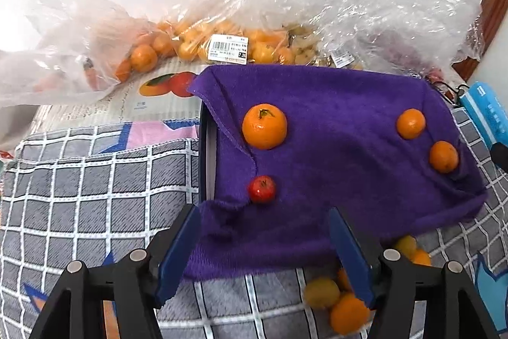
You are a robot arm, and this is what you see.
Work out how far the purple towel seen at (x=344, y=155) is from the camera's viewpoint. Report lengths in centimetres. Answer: 23.6 cm
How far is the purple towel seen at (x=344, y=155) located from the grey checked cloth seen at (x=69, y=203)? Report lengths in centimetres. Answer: 29.3 cm
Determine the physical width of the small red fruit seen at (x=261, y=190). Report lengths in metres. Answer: 0.023 m
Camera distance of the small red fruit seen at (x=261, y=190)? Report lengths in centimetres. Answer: 19.0 cm
